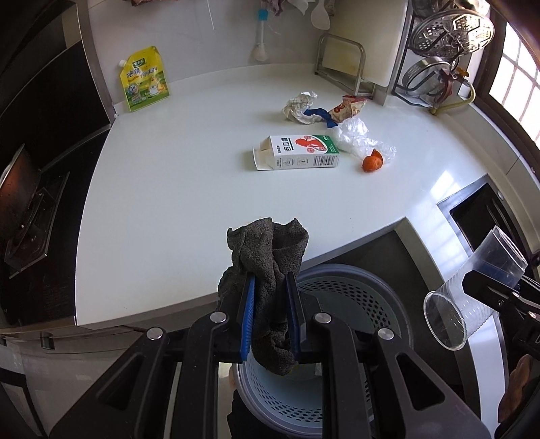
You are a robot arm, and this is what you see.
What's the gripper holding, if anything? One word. Cloth
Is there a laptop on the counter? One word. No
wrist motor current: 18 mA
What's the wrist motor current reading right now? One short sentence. The wrist motor current is 18 mA.
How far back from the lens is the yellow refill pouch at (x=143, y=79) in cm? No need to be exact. 38
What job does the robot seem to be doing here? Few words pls clearing up the kitchen counter
